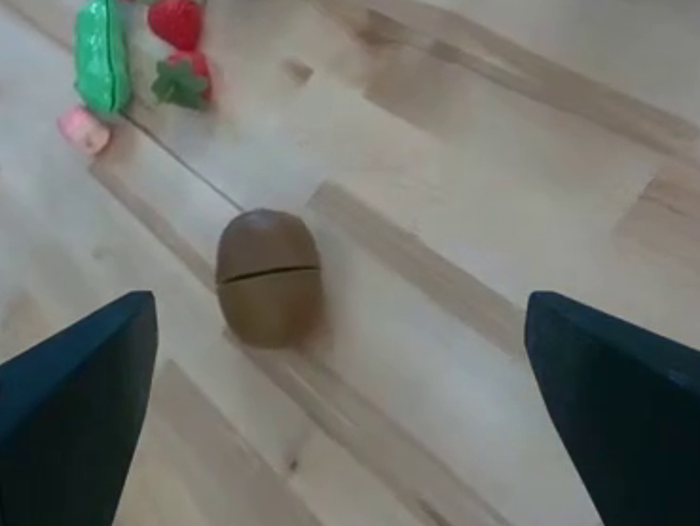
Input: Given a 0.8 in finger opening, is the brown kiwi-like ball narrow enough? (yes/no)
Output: No
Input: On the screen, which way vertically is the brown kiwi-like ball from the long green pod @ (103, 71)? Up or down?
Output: Down
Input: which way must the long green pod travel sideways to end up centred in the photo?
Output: Right
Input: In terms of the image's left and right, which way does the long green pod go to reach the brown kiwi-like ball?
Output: Right
